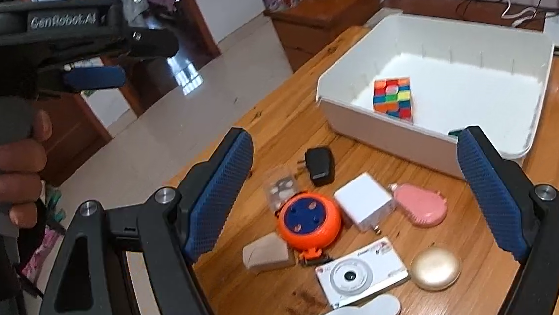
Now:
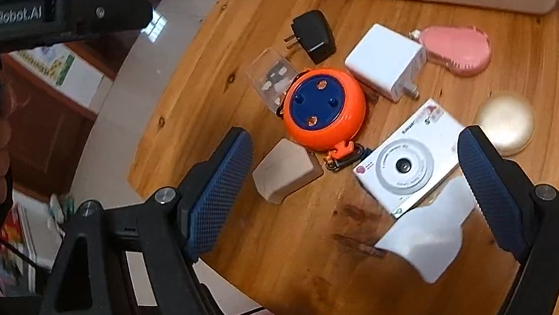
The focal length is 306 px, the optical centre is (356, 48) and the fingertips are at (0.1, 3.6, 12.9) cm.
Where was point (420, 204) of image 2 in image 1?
[353, 305]
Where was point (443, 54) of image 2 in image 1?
[408, 207]
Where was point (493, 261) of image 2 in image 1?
out of view
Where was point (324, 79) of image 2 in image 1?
[315, 202]
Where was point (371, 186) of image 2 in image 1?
[324, 283]
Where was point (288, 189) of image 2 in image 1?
[266, 267]
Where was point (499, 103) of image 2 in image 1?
[436, 253]
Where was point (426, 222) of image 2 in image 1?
out of view
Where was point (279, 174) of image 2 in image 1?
[262, 255]
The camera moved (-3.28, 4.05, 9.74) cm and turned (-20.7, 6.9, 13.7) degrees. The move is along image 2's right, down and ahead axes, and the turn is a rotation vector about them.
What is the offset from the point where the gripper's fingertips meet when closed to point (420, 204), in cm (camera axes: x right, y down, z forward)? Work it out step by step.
In image 1: (353, 305)
Lens distortion: too large to triangulate
Estimated depth ~ 20.7 cm
Right of the camera ~ 4.9 cm
Down from the camera ~ 11.8 cm
From the fingertips = (right, down, depth) - fingertips = (4.9, 11.8, 20.7) - (0.1, 3.6, 12.9) = (4.8, 8.2, 7.8) cm
Between the fingers? no
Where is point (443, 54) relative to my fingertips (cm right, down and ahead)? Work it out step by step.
In image 1: (408, 207)
Lens distortion: too large to triangulate
Estimated depth ~ 26.6 cm
Right of the camera ~ 7.9 cm
Down from the camera ~ 0.5 cm
From the fingertips = (right, down, depth) - fingertips = (7.9, 0.5, 26.6) - (0.1, 3.6, 12.9) = (7.8, -3.1, 13.7) cm
Between the fingers? no
